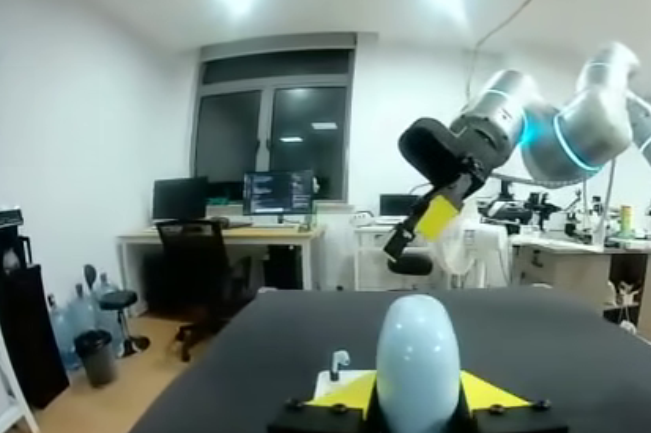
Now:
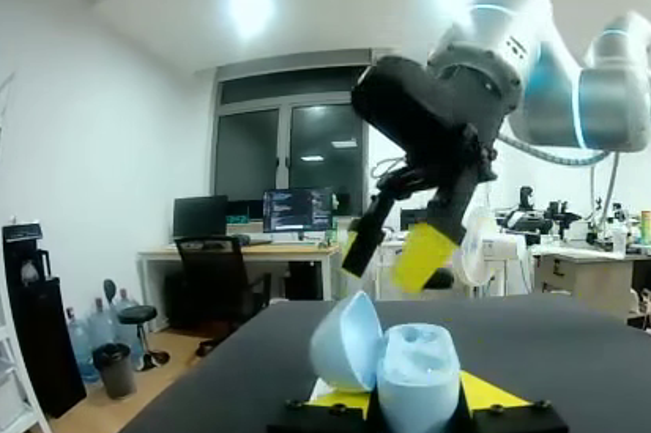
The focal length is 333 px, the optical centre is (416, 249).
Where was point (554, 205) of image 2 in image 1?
[534, 196]
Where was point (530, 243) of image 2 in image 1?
[510, 233]
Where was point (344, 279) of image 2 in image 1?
[322, 263]
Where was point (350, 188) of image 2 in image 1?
[330, 171]
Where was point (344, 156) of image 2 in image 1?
[324, 138]
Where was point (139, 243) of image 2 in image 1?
[118, 226]
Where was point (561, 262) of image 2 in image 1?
[541, 252]
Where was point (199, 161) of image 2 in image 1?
[179, 142]
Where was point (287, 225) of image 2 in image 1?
[267, 208]
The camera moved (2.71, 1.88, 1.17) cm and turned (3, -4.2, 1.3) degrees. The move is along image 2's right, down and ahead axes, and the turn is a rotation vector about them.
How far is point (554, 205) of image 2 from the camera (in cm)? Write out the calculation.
In image 1: (534, 196)
Lens distortion: too large to triangulate
Depth ~ 176.9 cm
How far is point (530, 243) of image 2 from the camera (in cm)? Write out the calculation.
In image 1: (510, 233)
Lens distortion: small
With the camera's turn undone = (510, 233) rotated by (-3, 4.2, -1.3) degrees = (537, 248)
Shift in x = 537 - 530 = 7 px, too small to triangulate
Depth ~ 177.2 cm
